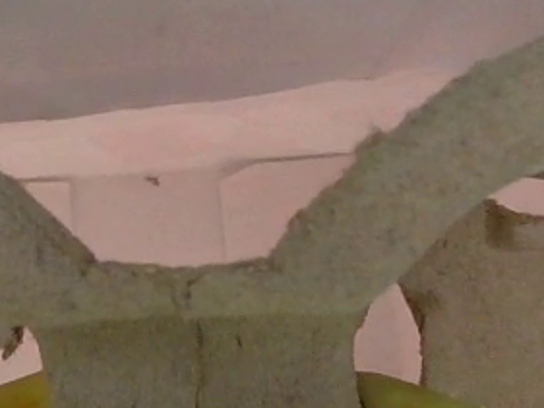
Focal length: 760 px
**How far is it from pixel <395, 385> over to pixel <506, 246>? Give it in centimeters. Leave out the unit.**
2.1

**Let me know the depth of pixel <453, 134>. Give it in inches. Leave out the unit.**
2.5

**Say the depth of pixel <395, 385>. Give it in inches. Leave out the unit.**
3.5

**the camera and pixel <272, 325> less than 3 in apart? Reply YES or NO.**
YES.

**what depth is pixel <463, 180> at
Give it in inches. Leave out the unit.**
2.5

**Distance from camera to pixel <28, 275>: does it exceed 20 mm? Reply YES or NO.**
YES.

